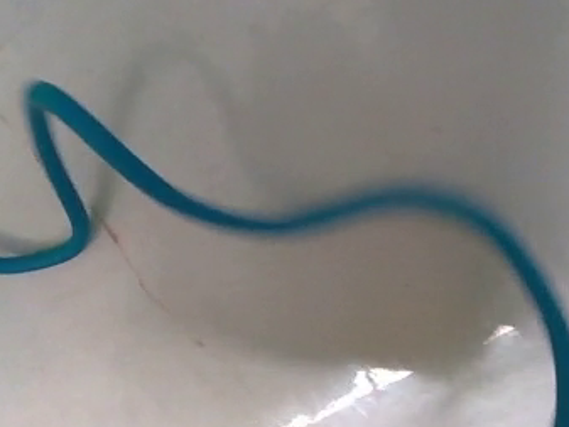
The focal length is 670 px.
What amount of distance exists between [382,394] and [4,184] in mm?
70

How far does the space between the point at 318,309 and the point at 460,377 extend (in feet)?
0.078

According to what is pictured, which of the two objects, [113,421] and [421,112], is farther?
[113,421]

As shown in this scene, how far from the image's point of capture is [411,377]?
0.340ft

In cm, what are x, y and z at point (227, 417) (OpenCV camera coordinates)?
(-1.0, 3.6, 11.4)

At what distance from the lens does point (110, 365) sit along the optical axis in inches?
4.55

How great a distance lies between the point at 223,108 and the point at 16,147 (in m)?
0.036

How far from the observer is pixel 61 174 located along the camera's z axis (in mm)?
104

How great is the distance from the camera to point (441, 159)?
91 mm

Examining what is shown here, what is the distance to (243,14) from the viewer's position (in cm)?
9.0

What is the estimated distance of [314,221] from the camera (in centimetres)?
9.8

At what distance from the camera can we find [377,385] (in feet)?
0.346

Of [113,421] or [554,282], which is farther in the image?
[113,421]

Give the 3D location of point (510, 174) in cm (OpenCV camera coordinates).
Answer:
(3.0, -0.5, 9.0)

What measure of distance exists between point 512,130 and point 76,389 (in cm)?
8.6

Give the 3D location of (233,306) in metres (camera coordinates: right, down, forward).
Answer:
(-0.008, 0.015, 0.106)

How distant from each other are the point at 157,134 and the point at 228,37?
0.018m

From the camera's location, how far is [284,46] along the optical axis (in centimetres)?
9.0

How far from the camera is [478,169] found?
9.1 cm

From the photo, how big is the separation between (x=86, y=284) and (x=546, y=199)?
0.073 m

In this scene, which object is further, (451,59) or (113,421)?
(113,421)
